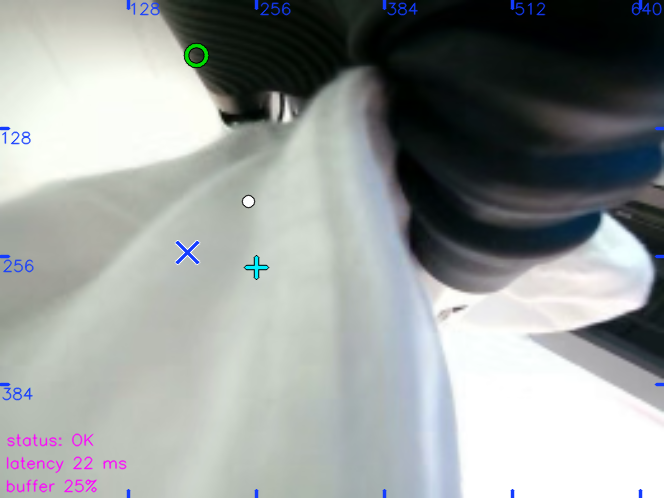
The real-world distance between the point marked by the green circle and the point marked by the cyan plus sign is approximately 2 inches.
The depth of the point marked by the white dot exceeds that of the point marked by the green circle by 1 inch.
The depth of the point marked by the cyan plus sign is 4 inches.
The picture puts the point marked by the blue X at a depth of 4 inches.
